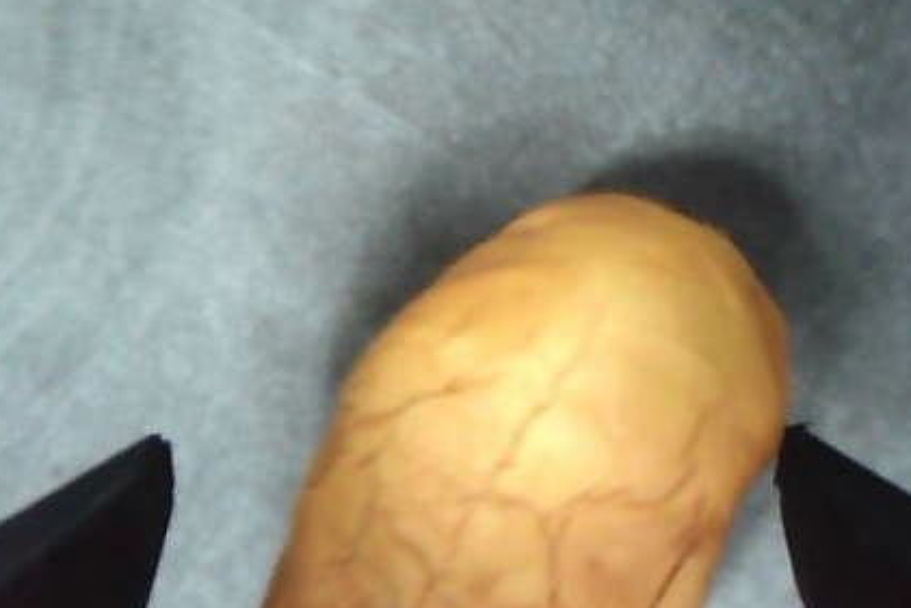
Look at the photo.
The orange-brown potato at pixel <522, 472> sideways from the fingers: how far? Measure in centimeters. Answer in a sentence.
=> The TCP must translate sideways to align with the orange-brown potato at pixel <522, 472>, by 0.4cm right.
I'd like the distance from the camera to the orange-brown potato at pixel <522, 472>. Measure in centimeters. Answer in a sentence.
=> Measured from the camera, the orange-brown potato at pixel <522, 472> is 10.3cm away.
